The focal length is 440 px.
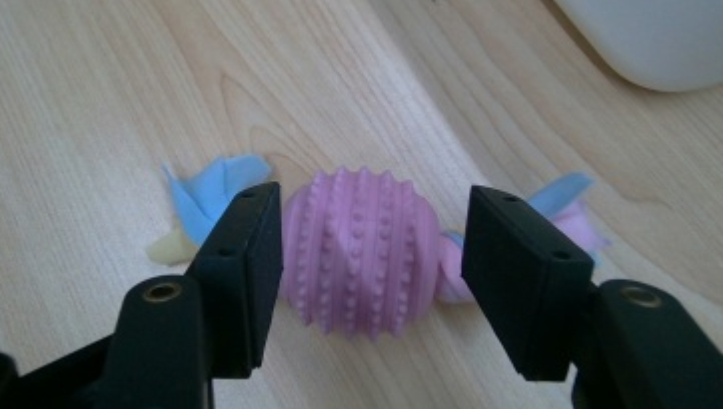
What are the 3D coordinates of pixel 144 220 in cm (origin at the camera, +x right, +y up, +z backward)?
(-9.1, -0.7, -17.7)

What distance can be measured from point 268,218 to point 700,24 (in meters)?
0.166

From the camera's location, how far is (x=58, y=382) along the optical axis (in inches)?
2.44

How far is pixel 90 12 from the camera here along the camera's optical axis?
206mm

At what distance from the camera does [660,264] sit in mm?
179

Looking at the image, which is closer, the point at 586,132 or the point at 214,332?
the point at 214,332

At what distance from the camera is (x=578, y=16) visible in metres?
0.194

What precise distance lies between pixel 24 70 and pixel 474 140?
0.693 feet

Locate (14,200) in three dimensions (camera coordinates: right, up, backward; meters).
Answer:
(-0.149, 0.002, -0.178)

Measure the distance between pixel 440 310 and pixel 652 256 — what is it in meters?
0.089

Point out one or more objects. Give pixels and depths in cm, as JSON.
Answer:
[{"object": "pink knobbed candy-shaped toy", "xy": [362, 252], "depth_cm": 10.4}]

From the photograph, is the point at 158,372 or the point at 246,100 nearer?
the point at 158,372

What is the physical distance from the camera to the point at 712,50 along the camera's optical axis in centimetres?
16.4

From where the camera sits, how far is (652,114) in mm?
198

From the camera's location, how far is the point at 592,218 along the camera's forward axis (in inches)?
7.21

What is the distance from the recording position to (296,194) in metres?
0.126

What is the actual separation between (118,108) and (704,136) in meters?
0.260

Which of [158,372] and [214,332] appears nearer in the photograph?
[158,372]
